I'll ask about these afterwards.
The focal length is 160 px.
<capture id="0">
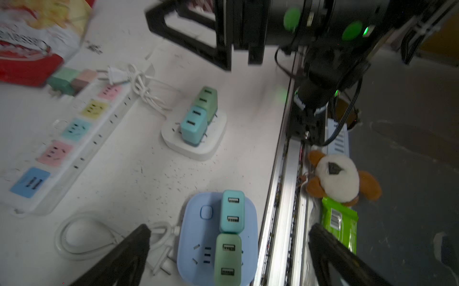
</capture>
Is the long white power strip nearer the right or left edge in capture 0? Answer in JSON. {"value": "left"}
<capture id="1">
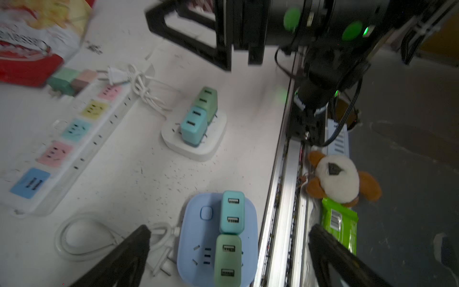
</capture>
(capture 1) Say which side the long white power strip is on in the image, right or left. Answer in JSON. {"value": "left"}
